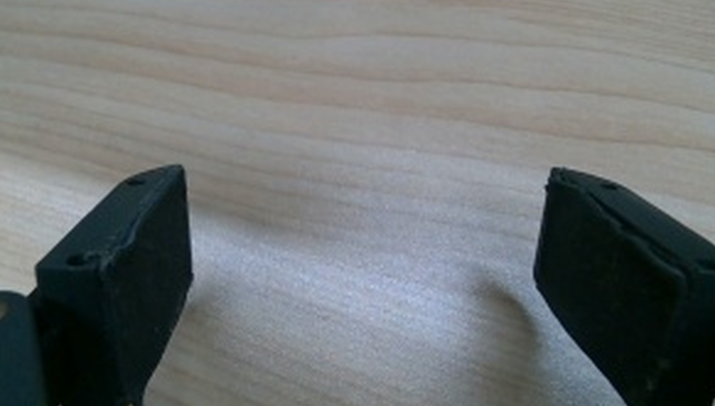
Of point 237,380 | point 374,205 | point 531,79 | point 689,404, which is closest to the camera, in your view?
point 689,404

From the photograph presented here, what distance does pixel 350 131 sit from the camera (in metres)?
0.131

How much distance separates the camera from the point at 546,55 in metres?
0.150

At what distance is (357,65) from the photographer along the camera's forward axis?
0.466 ft

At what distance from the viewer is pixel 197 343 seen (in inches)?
4.06

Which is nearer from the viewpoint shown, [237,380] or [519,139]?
[237,380]

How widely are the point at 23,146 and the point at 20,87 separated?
1.9 centimetres

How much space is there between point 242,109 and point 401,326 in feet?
0.214

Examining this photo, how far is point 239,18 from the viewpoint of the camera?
14.7cm

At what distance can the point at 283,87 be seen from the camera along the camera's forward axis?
0.447 ft

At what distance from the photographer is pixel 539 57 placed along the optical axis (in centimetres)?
14.9

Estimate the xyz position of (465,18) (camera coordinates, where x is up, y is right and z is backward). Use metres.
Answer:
(0.053, 0.031, -0.154)

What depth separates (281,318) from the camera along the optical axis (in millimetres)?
107

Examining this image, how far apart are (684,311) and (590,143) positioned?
0.076 m

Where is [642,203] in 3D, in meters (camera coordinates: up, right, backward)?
(0.000, 0.043, -0.083)

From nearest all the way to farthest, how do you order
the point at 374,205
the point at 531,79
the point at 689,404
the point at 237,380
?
1. the point at 689,404
2. the point at 237,380
3. the point at 374,205
4. the point at 531,79

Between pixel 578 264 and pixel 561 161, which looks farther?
pixel 561 161

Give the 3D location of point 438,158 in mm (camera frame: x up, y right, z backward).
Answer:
(11, 19, -130)

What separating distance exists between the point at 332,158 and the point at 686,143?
0.089 m

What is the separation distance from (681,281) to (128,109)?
0.119 metres

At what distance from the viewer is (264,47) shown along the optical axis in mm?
142

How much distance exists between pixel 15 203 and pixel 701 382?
129 millimetres

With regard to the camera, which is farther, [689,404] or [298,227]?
[298,227]
